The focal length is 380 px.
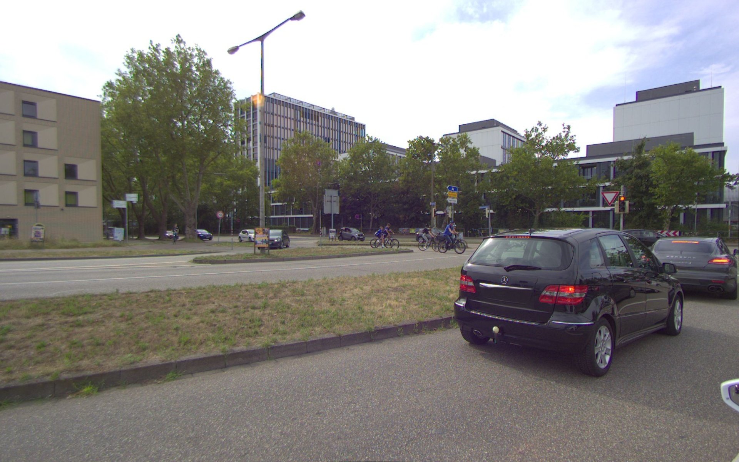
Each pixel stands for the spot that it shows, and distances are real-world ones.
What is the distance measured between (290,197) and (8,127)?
1451 inches

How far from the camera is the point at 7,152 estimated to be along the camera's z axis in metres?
36.0

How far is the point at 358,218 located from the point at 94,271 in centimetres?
4971

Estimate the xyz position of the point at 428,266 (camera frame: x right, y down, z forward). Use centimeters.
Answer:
(186, 103, 1241)

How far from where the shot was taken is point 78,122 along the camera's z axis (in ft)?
131

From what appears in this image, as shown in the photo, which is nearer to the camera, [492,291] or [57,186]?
[492,291]

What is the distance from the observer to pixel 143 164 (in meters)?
48.0

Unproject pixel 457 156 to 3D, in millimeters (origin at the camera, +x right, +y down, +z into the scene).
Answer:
(10941, -9572, 48769)

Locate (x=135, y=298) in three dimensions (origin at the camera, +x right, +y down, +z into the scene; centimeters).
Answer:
(-364, 96, 583)

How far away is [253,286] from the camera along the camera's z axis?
7.10 meters

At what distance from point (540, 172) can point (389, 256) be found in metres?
30.8

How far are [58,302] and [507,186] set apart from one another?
146 feet

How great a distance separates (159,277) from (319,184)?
53.9 meters

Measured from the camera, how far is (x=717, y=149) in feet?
160

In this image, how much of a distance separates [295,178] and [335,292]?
191 feet

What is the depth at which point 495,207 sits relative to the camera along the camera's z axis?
4680 centimetres

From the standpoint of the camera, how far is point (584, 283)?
401 centimetres

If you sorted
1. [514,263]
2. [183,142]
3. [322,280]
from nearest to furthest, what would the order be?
[514,263] → [322,280] → [183,142]

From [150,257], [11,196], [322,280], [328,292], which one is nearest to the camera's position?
[328,292]

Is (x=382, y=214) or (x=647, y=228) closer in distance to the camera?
(x=647, y=228)

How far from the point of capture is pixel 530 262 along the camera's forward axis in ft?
14.1

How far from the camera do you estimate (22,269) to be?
35.6 feet
